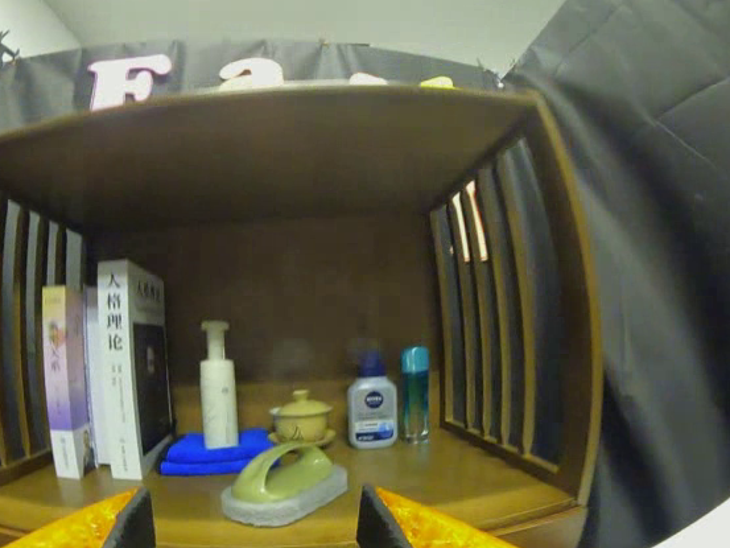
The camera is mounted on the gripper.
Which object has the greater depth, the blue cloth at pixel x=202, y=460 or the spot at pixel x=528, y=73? the spot at pixel x=528, y=73
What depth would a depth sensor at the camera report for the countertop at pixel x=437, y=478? 38.1 cm
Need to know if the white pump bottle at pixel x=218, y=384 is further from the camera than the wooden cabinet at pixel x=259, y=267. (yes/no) no
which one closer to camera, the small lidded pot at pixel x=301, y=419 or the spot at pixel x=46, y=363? the spot at pixel x=46, y=363
